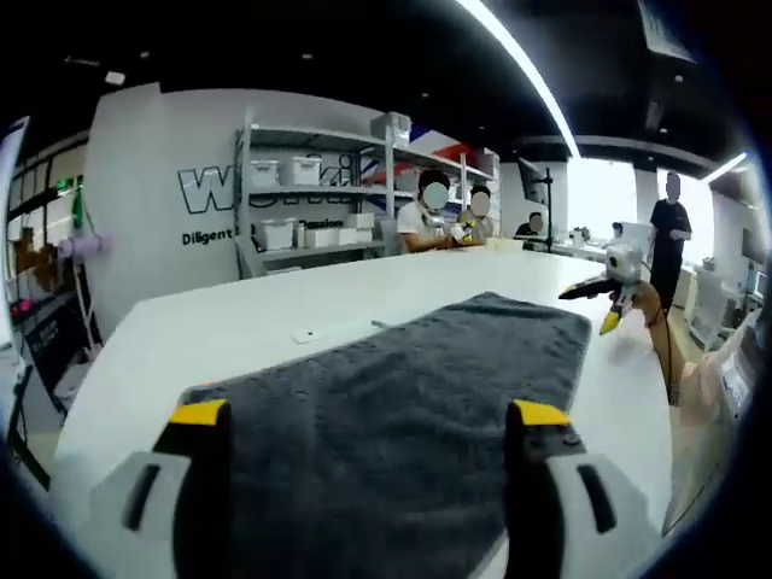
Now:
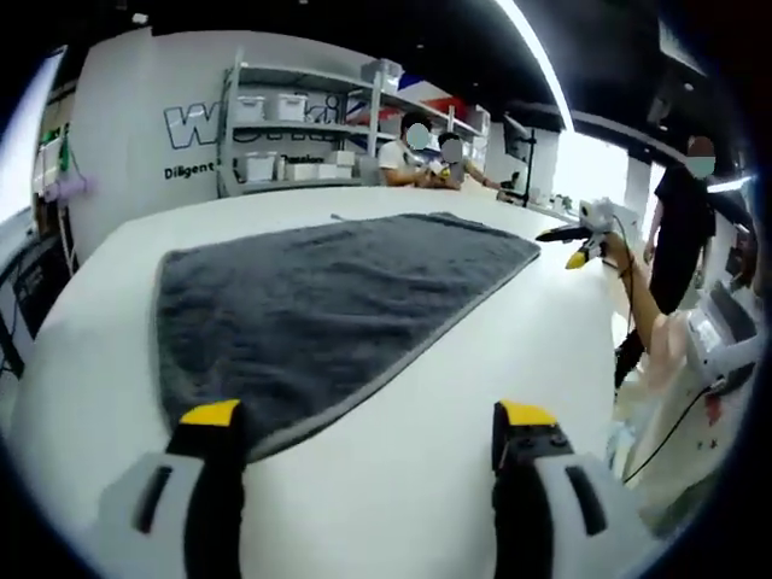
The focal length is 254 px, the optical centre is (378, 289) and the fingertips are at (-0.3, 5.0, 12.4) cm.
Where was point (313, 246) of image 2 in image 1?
[362, 386]
